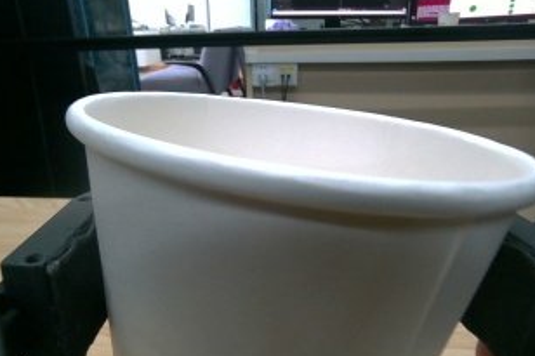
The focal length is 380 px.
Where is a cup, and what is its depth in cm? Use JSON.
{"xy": [294, 264], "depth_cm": 4.7}
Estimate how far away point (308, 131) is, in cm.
9.8
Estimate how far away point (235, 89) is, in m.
3.90
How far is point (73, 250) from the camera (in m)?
0.07
